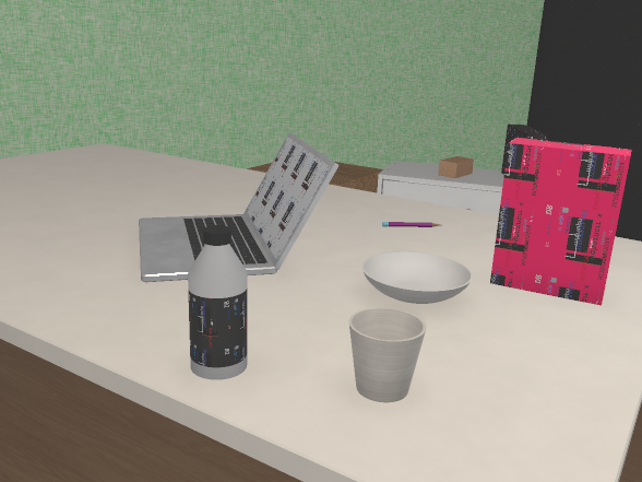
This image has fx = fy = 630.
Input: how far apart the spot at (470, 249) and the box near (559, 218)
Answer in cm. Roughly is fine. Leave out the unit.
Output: 24
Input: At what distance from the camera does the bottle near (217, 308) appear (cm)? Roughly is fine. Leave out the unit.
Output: 66
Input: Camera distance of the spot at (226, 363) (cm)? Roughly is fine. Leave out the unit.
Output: 68
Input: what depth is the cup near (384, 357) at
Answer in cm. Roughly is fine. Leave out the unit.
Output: 63
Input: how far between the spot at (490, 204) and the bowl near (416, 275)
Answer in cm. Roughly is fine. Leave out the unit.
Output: 119
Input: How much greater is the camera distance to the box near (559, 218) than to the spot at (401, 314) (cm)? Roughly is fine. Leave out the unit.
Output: 22
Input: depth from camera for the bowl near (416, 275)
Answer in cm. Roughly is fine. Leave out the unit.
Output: 98
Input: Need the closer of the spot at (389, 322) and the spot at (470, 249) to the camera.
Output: spot at (389, 322)
